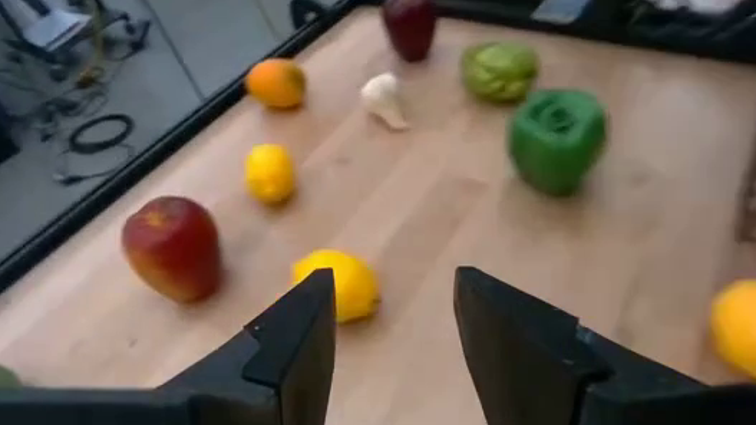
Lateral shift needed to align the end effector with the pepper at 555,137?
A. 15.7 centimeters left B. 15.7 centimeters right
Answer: B.
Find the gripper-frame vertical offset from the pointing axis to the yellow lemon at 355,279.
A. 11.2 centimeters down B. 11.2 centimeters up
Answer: A.
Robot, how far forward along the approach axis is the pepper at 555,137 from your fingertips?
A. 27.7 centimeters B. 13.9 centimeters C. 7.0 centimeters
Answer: A.
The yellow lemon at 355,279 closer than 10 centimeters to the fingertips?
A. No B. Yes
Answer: A.
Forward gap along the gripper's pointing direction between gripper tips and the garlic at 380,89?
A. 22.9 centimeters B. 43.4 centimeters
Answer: B.
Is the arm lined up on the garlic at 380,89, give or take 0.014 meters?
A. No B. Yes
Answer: A.
